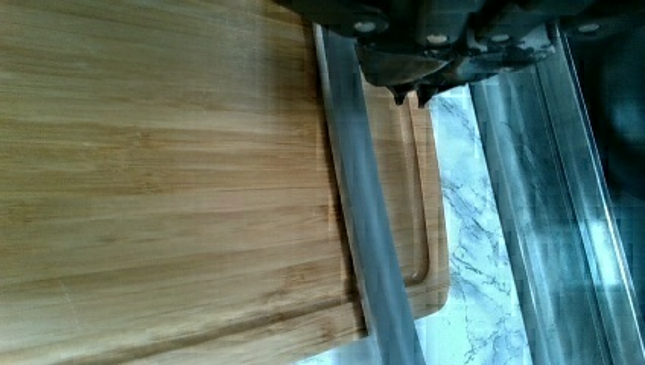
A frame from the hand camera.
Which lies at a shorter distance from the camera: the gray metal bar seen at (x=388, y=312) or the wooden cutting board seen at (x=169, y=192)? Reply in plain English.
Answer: When the gray metal bar seen at (x=388, y=312) and the wooden cutting board seen at (x=169, y=192) are compared by distance to the camera, the closer is the wooden cutting board.
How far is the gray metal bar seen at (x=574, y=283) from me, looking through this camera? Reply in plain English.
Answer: The gray metal bar seen at (x=574, y=283) sits 300 mm from the camera.
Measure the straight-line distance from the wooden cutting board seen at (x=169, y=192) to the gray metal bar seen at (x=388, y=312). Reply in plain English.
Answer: In the real scene, the wooden cutting board seen at (x=169, y=192) and the gray metal bar seen at (x=388, y=312) are separated by 91 mm, point to point.
